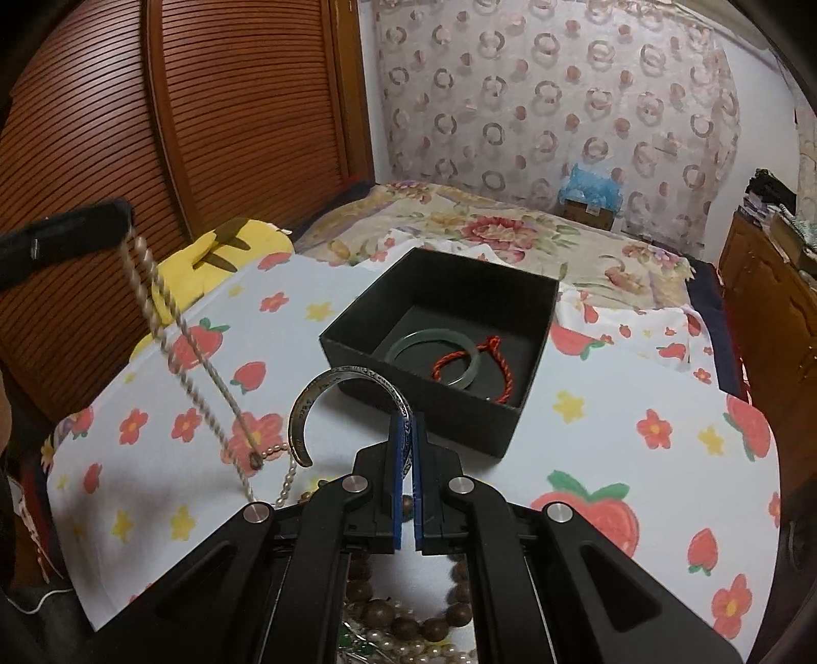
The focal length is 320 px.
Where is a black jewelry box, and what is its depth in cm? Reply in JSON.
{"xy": [429, 289], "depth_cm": 27.8}
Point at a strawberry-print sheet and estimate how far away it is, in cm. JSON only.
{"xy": [665, 441], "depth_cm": 16.7}
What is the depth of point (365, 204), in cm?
111.8
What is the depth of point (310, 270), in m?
0.369
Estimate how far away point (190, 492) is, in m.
0.171
